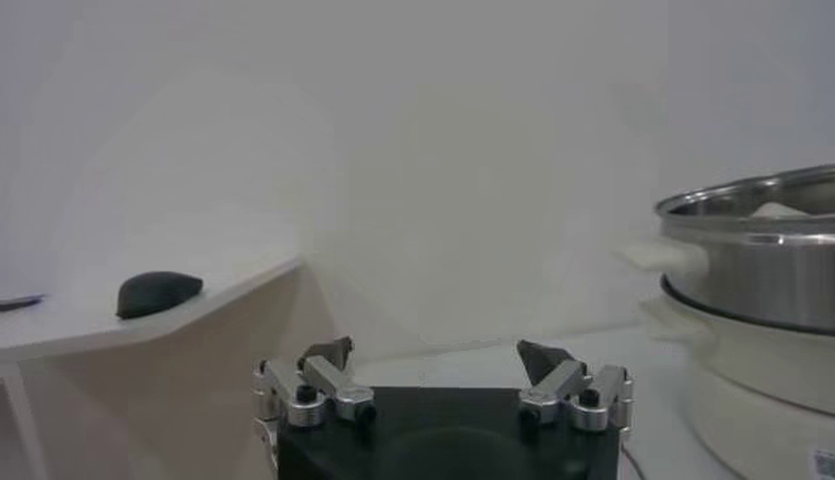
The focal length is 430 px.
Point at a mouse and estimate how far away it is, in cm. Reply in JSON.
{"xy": [154, 290], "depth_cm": 47.1}
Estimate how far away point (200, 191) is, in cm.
74.9
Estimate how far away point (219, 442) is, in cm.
85.0
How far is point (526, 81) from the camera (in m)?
0.633
